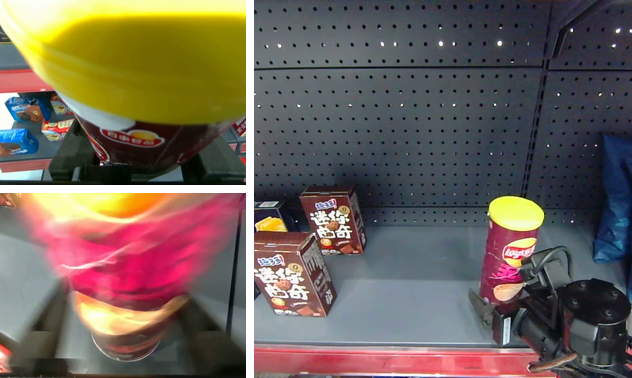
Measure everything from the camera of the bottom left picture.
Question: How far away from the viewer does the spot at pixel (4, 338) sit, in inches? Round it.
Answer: ~7 inches

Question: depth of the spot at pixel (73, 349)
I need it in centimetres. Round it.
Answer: ~16 centimetres

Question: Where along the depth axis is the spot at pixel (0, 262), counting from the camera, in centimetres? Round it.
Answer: ~25 centimetres

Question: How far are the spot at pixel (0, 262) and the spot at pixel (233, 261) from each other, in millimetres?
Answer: ~330 millimetres

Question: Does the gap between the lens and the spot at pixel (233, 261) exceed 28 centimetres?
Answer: no

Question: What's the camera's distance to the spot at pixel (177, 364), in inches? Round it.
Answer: ~6 inches

